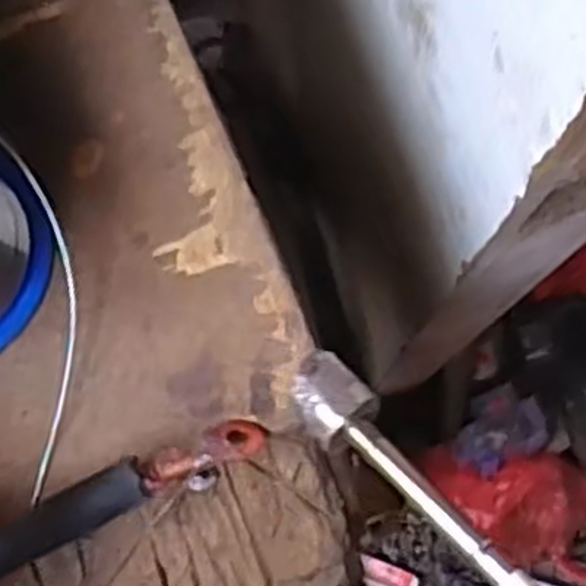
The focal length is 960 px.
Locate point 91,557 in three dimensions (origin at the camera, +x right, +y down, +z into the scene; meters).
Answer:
(-0.055, 0.072, 0.266)

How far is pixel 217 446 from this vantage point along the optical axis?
245 millimetres

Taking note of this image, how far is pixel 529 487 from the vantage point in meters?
0.988

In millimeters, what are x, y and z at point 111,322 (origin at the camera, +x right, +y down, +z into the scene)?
(-49, 8, 262)

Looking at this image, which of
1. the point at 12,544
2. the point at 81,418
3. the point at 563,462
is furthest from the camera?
the point at 563,462

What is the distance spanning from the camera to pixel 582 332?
991mm

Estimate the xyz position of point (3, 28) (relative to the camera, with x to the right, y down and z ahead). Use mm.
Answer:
(-83, -76, 282)

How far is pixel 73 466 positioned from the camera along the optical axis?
258 mm

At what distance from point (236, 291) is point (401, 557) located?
33.16 inches

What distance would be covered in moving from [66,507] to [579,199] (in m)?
0.192

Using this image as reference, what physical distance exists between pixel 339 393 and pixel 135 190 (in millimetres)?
102

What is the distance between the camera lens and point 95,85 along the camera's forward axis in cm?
27.3

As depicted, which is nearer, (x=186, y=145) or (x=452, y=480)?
(x=186, y=145)

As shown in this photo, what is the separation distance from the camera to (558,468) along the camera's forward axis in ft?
3.228

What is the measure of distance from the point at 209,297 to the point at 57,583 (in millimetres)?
88

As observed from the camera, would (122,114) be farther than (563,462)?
No

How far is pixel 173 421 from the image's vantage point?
25.6 cm

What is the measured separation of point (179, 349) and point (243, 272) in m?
0.027

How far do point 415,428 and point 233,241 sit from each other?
79.0 cm

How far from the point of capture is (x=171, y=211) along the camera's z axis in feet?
0.866

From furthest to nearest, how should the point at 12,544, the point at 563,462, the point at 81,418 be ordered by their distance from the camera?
the point at 563,462, the point at 81,418, the point at 12,544

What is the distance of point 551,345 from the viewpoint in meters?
0.990

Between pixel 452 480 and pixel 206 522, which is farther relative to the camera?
pixel 452 480
